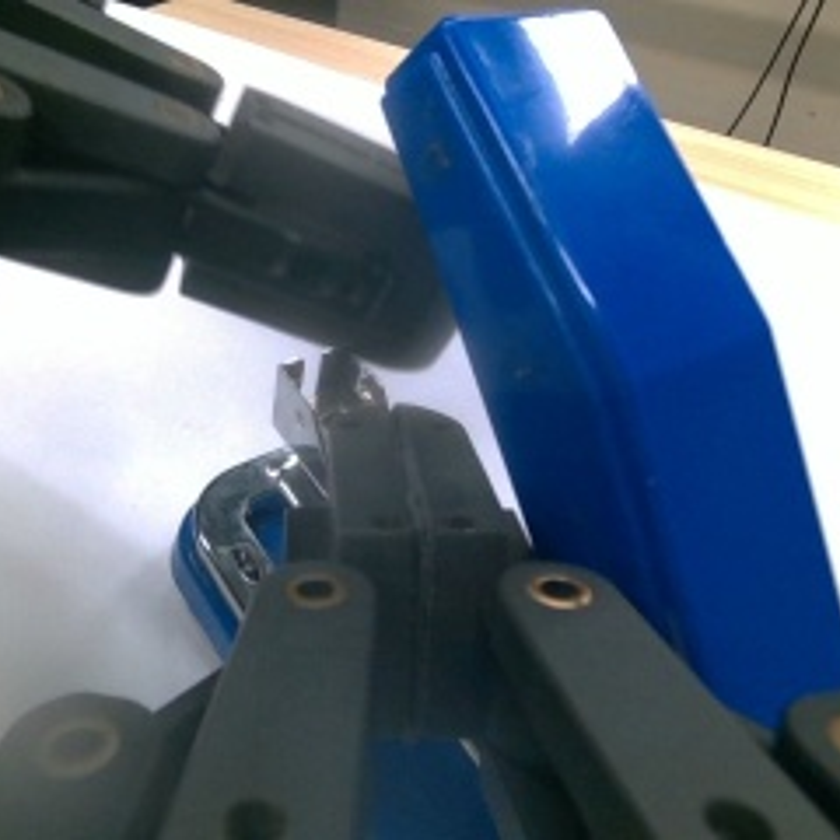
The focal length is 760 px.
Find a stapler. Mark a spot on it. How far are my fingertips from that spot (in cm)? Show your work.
Where the fingertips would meet: at (381, 463), depth ≈ 11.2 cm
Stapler: at (614, 351), depth ≈ 7.9 cm
Ahead = object depth − fingertip depth = 7.9 − 11.2 = -3.3 cm
Right of the fingertips ≈ 2.2 cm
Down from the fingertips ≈ -1.4 cm
Distance = √(ahead² + right² + down²) = √((-3.3)² + 2.2² + (-1.4)²) = 4.2 cm
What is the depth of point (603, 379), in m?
0.080
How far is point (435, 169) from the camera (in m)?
0.088
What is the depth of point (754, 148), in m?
0.344
